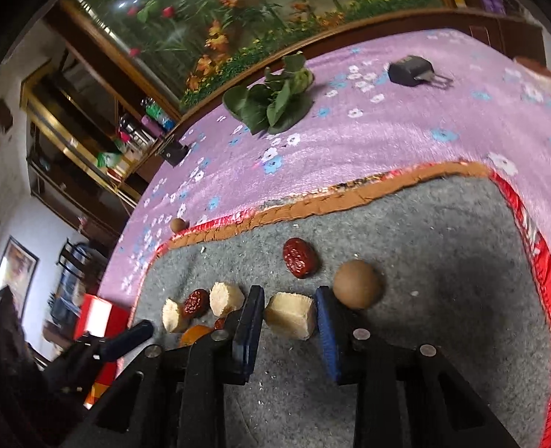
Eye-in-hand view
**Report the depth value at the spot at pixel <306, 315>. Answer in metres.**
It's roughly 0.100 m from the lens.

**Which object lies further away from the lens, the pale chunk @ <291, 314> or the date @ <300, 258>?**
The date, it's more distant.

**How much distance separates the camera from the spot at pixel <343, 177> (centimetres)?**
I'd say 16.6 cm.

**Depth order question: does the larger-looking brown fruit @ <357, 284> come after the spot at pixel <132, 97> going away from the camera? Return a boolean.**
False

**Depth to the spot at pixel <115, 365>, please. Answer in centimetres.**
Approximately 20.9 cm.

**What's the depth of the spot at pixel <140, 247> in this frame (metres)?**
Its depth is about 0.367 m.

